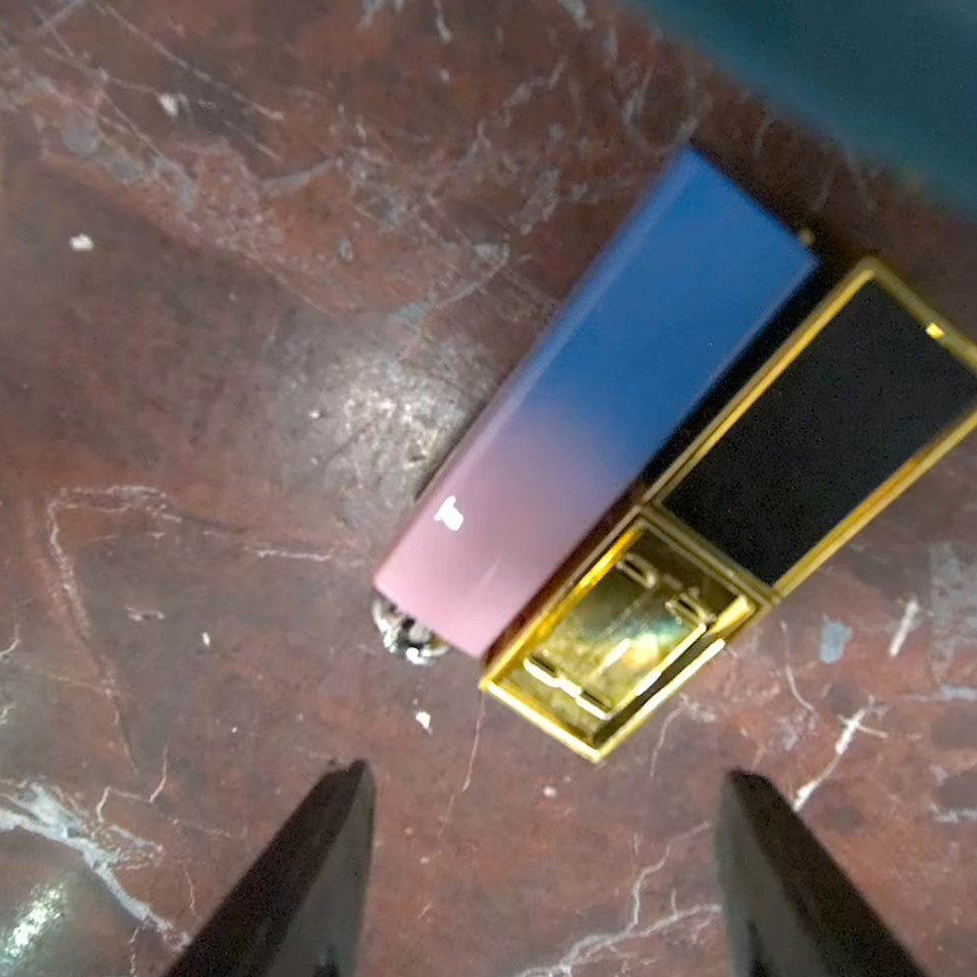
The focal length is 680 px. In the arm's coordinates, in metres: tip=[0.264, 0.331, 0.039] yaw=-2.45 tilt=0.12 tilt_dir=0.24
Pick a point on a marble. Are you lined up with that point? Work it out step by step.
Marble: pixel (12, 329)
Spot straight below the gripper: (550, 741)
Error right in the image ≈ -0.089 m
Error up in the image ≈ 0.052 m
Image right, in the arm's axes = (cos(yaw), sin(yaw)) = (cos(-2.45), sin(-2.45)) = (-0.770, -0.638)
Image up, in the arm's axes = (-sin(yaw), cos(yaw)) = (0.638, -0.770)
Move = error right · image right + error up · image up = -0.089 · (-0.770, -0.638) + 0.052 · (0.638, -0.770) = (0.102, 0.017) m
Goal = tip + move = (0.264, 0.331) + (0.102, 0.017) = (0.366, 0.348) m
Length of the move = √(0.102² + 0.017²) = 0.103 m
Lined up (within 0.02 m)? 0.103 ≥ 0.02, so no
